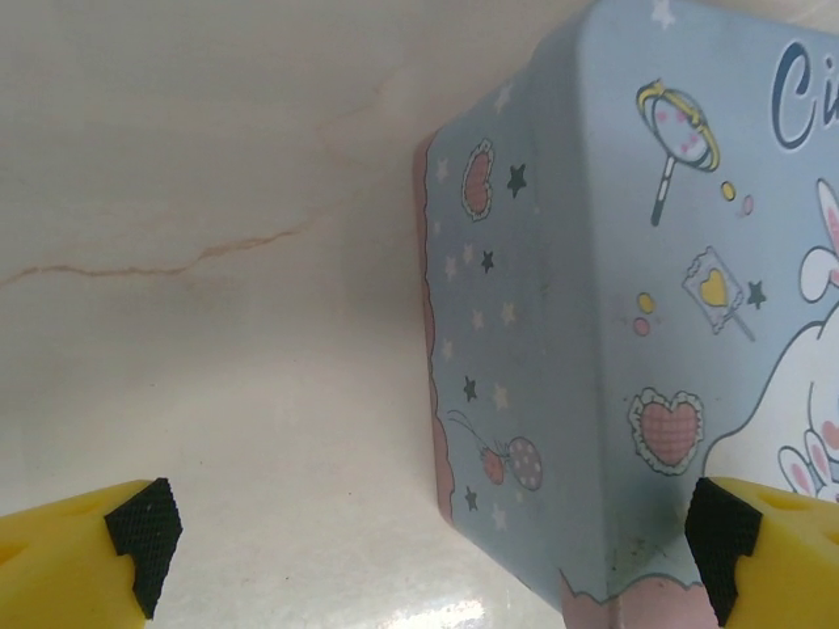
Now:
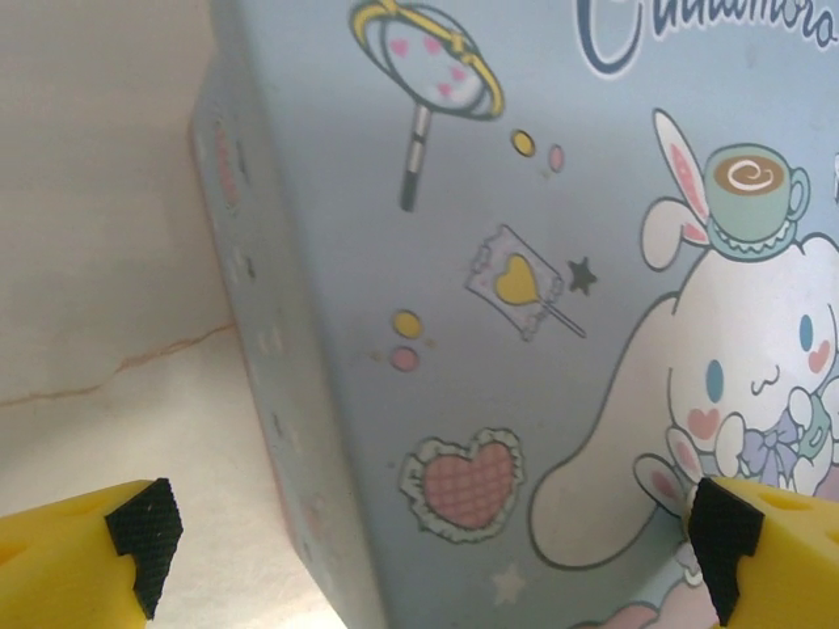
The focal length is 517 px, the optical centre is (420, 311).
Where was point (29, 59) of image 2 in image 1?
out of view
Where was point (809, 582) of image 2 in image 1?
on the gripper
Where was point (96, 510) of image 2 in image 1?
on the gripper
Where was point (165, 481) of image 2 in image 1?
on the gripper
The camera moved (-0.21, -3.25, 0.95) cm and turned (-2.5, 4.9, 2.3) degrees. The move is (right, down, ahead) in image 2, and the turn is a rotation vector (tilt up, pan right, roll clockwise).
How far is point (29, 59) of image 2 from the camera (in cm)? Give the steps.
In image 1: out of view, so can't triangulate
Depth ≈ 10.5 cm
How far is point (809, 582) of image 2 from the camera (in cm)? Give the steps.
In image 1: it moves with the camera, so can't triangulate
Depth ≈ 6.6 cm
